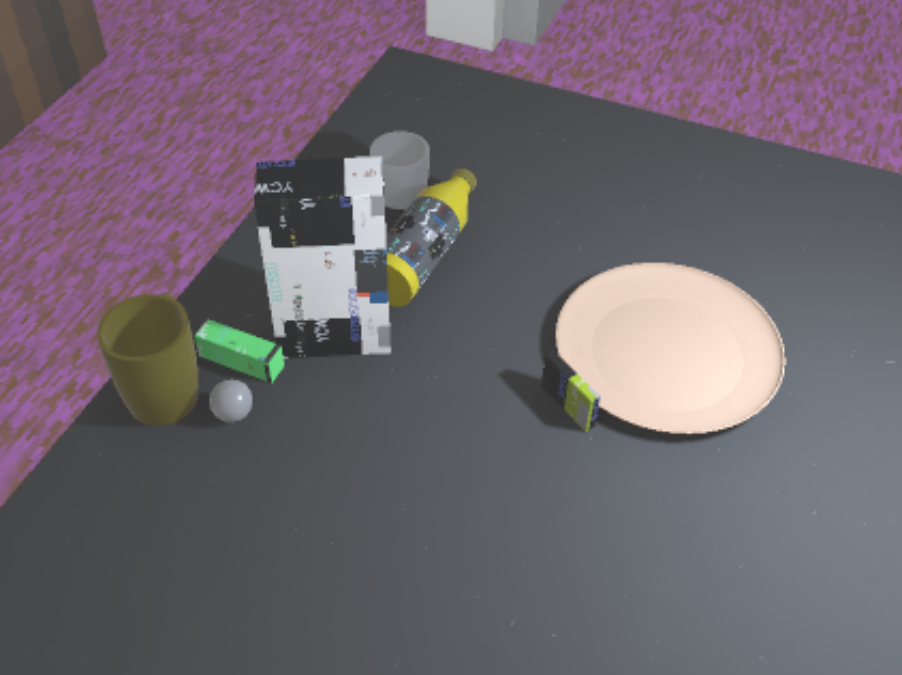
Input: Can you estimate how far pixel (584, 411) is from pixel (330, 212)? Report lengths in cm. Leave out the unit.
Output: 29.8
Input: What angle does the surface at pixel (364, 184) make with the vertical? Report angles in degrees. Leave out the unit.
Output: 89
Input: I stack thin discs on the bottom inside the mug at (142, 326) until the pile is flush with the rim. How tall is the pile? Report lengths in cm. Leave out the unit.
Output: 10.1
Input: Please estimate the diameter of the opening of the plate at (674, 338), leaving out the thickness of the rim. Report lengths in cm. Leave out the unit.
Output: 22.0
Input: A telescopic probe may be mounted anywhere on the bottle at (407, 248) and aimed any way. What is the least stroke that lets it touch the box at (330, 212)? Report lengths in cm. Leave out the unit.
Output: 1.0
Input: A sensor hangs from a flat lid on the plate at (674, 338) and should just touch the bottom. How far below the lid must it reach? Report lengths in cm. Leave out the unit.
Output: 1.6
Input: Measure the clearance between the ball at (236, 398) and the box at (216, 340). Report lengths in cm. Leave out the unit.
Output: 2.7
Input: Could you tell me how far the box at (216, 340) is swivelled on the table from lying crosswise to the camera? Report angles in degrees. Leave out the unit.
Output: 24
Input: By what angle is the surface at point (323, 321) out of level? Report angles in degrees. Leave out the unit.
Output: 90
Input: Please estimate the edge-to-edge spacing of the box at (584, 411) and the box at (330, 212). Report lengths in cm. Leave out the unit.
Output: 15.4
